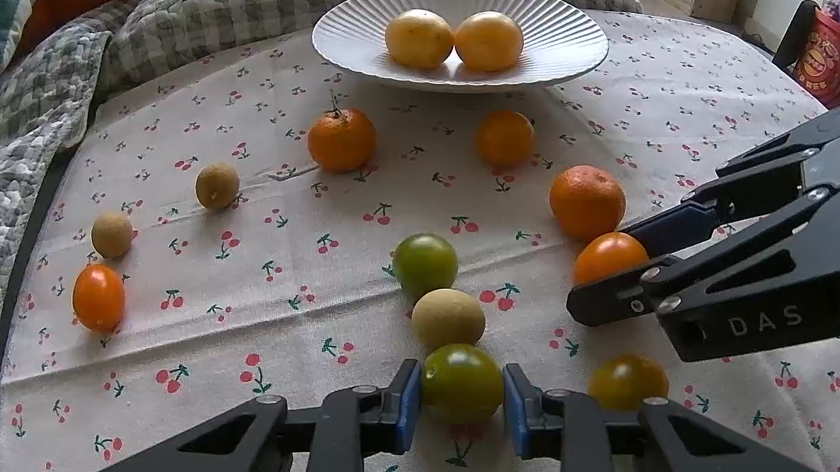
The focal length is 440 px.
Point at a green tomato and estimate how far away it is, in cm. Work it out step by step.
Location: (426, 259)
Edge pixels: (394, 275), (455, 252)
Size in the image = sqrt((455 - 394)^2 + (275 - 252)^2) = 65 px
Actual size ≈ 2.8 cm
Distance from the camera = focal length * actual size / size in the image = 440 * 2.8 / 65 = 19.0 cm
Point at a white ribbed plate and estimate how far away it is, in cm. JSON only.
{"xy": [564, 43], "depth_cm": 29.6}
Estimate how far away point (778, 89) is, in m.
0.39
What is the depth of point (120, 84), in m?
0.30
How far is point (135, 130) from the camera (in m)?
0.27
